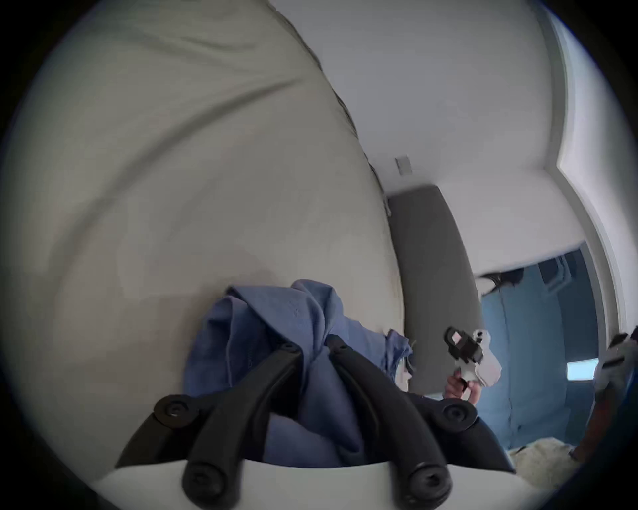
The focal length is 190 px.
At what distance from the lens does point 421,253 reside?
1.16 meters

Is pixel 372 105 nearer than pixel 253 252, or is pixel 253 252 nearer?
pixel 253 252

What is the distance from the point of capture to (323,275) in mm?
254

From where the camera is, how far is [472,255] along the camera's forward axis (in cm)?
101.3

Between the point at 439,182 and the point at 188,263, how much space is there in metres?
1.75

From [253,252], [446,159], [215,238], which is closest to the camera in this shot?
[215,238]

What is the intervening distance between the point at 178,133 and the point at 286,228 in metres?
0.14

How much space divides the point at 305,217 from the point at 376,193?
3.469 feet

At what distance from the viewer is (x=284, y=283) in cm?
17.8

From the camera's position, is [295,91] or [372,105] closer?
[295,91]

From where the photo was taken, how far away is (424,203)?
133.2cm

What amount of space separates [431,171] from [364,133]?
637 mm

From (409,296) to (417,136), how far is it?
1.08 m

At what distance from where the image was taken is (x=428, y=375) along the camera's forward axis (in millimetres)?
775

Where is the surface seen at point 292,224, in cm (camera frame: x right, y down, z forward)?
(-3.0, -3.5, 20.9)

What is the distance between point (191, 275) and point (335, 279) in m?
0.22

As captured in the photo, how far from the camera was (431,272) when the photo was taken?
106.3cm

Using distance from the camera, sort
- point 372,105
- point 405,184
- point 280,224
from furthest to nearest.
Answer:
1. point 405,184
2. point 372,105
3. point 280,224

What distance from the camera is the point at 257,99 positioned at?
17.8 centimetres

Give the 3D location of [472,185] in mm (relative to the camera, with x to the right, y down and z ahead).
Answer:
(1355, -624, 1231)

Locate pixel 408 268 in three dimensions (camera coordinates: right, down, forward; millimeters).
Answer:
(586, 86, 1156)

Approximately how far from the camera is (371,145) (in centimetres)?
114.9

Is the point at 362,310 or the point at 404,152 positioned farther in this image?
the point at 404,152
